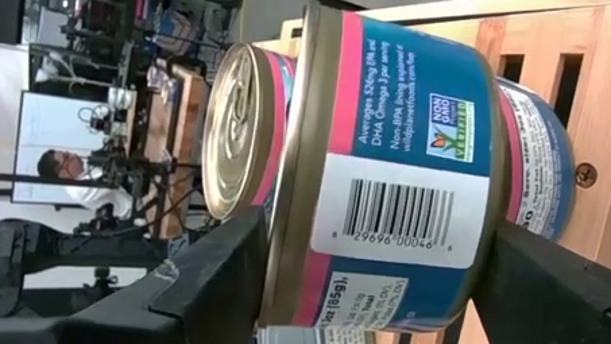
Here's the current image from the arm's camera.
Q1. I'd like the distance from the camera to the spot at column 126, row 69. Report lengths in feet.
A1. 8.8 feet

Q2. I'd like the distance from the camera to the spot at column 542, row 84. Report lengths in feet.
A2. 0.5 feet

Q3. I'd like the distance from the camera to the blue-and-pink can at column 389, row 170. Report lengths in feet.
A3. 0.3 feet

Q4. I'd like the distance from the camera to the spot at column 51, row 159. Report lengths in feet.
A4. 9.8 feet

